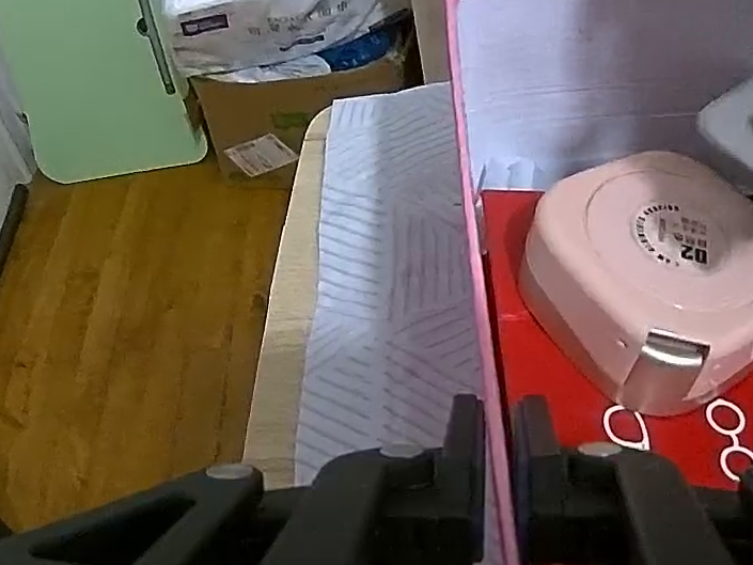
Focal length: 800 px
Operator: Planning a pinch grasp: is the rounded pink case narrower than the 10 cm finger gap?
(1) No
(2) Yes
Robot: (2) Yes
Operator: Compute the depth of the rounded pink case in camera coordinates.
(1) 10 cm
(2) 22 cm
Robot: (2) 22 cm
